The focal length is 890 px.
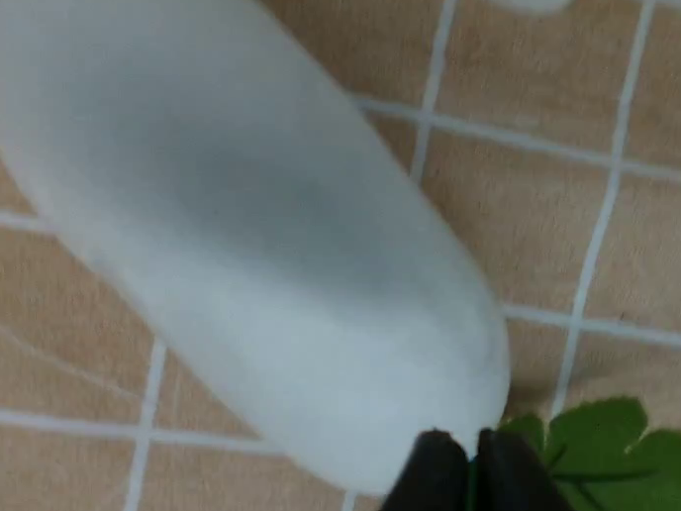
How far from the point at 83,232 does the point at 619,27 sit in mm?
130

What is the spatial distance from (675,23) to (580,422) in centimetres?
10.2

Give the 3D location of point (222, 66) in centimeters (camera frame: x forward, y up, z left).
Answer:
(16.9, 3.5, 2.1)

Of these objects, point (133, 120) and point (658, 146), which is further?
point (658, 146)

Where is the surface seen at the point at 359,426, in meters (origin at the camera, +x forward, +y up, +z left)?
(0.181, -0.035, -0.004)

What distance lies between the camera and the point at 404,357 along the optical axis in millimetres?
178

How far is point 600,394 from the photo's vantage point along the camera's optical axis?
221mm

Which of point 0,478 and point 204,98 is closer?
point 204,98

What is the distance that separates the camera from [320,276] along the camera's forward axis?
6.78 inches

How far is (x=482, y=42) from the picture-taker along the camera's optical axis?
20.5 cm

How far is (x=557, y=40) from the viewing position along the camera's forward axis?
0.208m

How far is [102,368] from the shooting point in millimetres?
201

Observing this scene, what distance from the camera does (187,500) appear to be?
20.7 centimetres

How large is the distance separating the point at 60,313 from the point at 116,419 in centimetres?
2.6

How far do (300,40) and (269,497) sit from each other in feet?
0.342

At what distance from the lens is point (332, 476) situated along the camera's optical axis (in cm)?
19.1

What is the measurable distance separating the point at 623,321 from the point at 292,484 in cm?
9.1

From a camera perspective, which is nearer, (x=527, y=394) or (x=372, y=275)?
(x=372, y=275)

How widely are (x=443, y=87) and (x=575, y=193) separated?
0.041 meters

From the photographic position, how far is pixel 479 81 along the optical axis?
0.206 m

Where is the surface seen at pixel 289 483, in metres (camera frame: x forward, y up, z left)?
(0.211, -0.053, 0.012)
